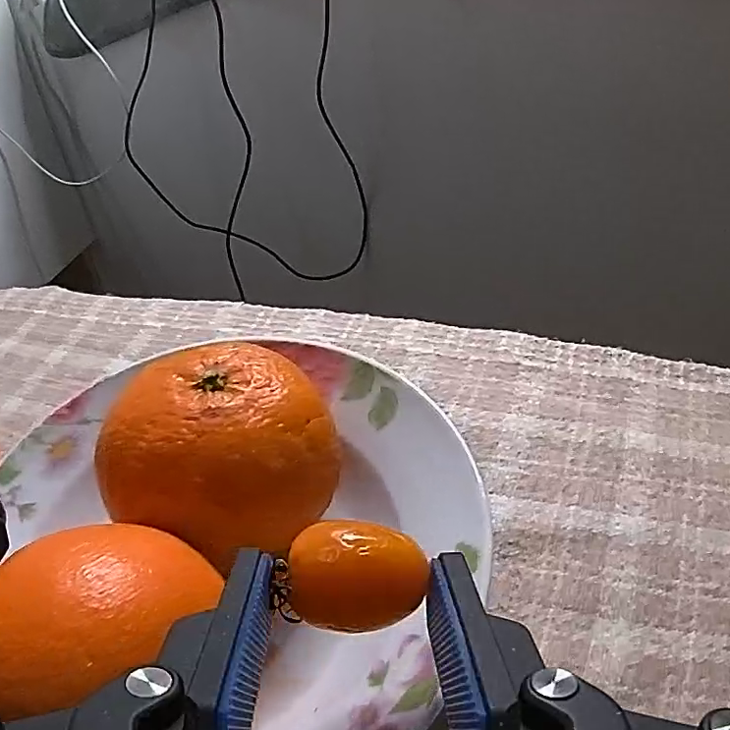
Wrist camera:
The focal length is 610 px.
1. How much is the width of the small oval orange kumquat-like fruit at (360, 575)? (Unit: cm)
2.8
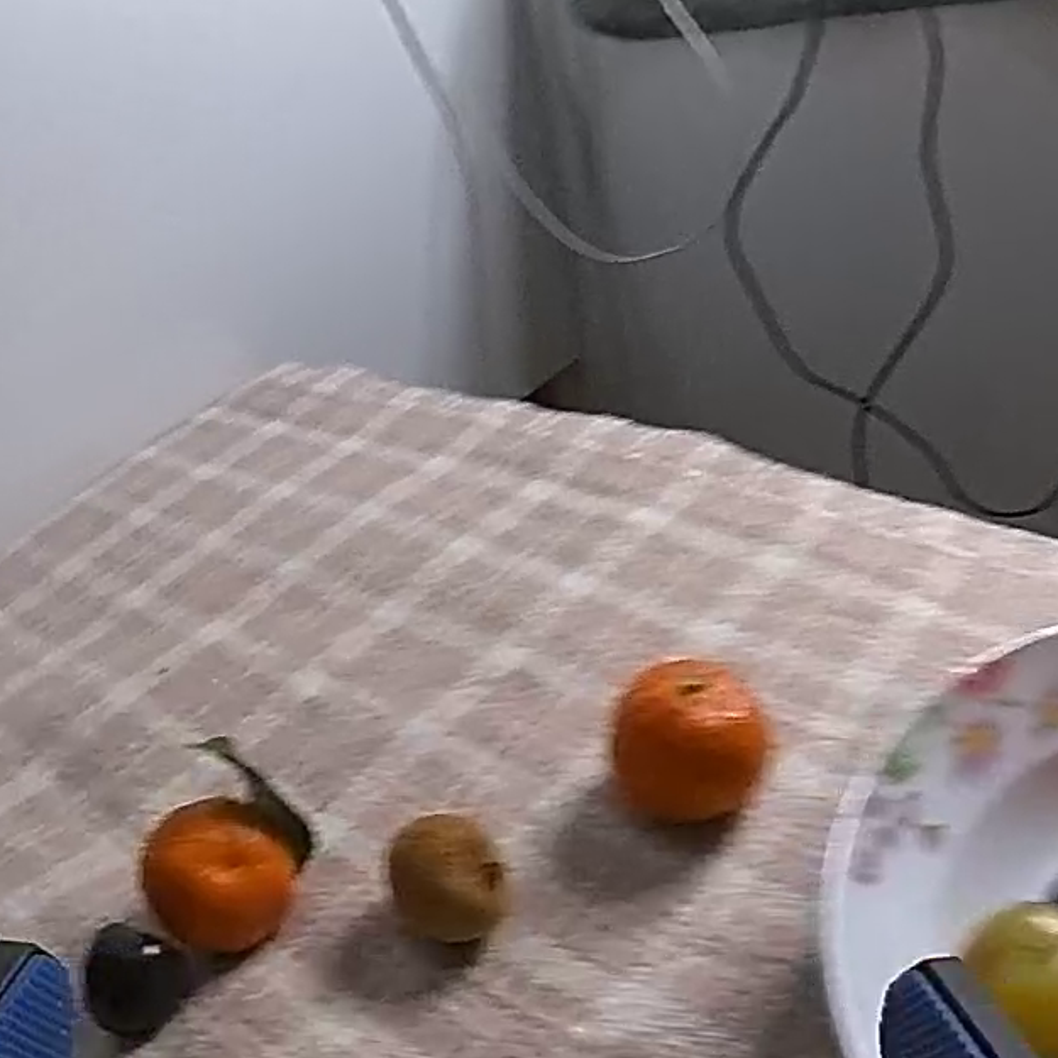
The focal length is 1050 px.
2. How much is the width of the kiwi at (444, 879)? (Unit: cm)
2.7
